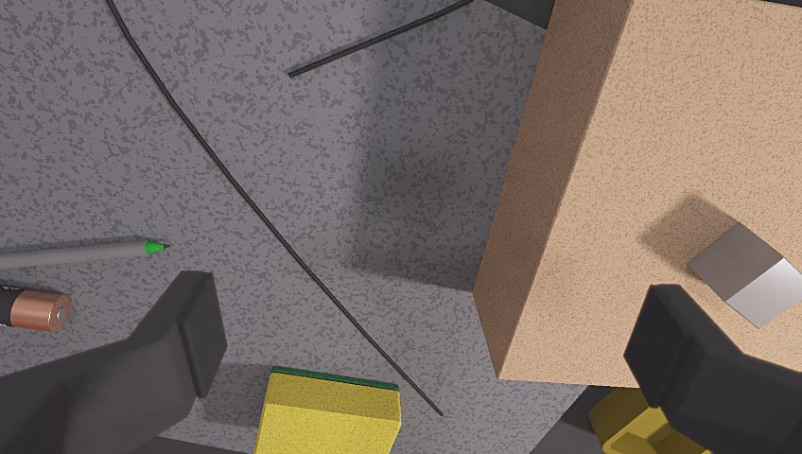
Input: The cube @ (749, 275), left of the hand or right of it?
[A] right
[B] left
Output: A
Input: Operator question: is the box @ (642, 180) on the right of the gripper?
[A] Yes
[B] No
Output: A
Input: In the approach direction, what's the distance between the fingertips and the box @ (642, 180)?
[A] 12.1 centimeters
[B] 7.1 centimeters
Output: A
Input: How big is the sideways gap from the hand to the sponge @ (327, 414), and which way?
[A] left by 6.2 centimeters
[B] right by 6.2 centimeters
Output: A
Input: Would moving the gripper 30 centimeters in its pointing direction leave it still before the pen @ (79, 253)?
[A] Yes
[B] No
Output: B
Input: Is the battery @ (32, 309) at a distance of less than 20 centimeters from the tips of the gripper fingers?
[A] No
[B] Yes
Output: A
